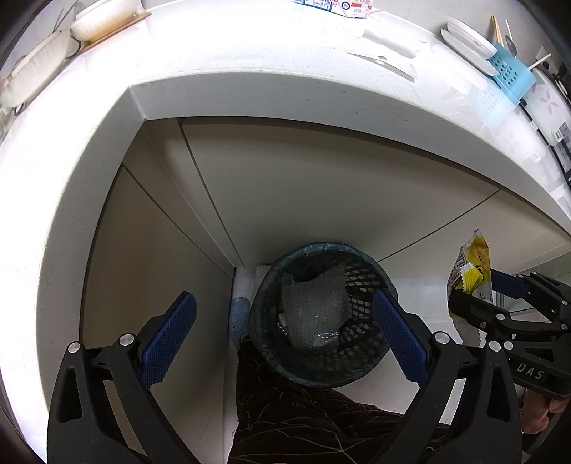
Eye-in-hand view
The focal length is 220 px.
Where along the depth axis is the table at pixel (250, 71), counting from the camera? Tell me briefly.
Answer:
The estimated depth of the table at pixel (250, 71) from the camera is 102 mm.
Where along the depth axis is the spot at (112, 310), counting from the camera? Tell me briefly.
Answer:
The estimated depth of the spot at (112, 310) from the camera is 142 mm.
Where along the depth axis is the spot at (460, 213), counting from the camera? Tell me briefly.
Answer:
The estimated depth of the spot at (460, 213) from the camera is 259 mm.
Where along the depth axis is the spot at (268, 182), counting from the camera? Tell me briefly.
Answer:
The estimated depth of the spot at (268, 182) from the camera is 248 mm.
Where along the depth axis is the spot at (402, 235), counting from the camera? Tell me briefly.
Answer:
The estimated depth of the spot at (402, 235) from the camera is 363 mm.
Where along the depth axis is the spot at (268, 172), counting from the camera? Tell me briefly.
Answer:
The estimated depth of the spot at (268, 172) from the camera is 230 mm.
